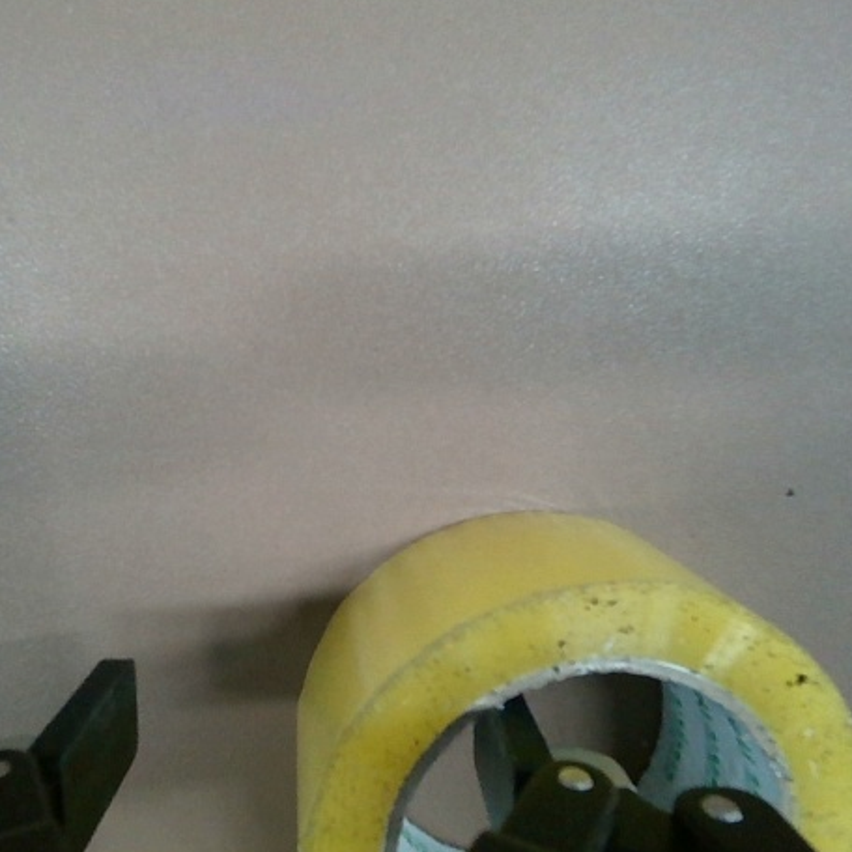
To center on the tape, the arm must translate right.
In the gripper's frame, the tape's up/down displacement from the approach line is 3.8 cm up.
